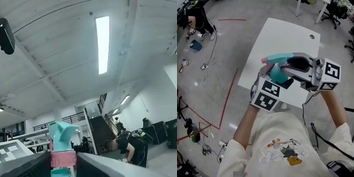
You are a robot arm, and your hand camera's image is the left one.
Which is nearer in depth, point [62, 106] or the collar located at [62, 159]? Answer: collar located at [62, 159]
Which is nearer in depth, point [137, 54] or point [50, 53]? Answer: point [50, 53]
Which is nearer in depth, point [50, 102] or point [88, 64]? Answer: point [88, 64]
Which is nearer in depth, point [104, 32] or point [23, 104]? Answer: point [104, 32]
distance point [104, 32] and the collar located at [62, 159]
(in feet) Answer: 5.8
